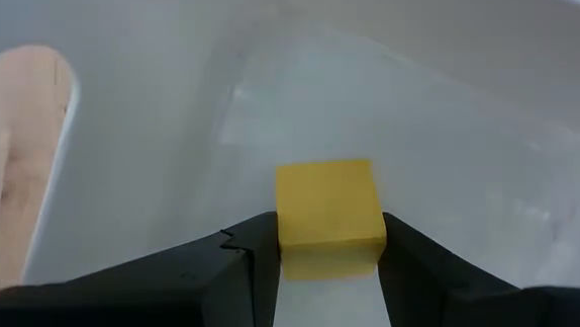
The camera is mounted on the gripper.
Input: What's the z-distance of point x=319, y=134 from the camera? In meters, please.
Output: 0.112 meters.
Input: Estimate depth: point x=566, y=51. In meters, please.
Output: 0.105 meters.
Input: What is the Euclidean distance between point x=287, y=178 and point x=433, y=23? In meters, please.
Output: 0.068 meters.
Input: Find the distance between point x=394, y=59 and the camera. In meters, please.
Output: 0.107 meters.
